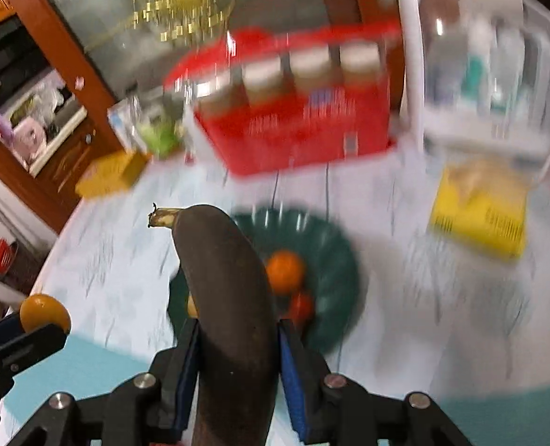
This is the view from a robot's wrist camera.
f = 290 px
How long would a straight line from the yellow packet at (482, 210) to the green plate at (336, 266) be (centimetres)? about 19.5 cm
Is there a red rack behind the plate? Yes, there is.
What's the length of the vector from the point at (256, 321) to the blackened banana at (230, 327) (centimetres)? about 1.0 cm
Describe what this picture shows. A gripper's black fingers are around a long, dark, banana-like object above a pale table with a dark green plate, a red rack of jars and some yellow packets.
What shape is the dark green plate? Round
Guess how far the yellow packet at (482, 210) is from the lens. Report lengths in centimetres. about 27.4 cm
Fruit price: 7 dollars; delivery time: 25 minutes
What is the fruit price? The fruit price is 7 dollars.
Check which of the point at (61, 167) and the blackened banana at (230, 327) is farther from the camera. the point at (61, 167)
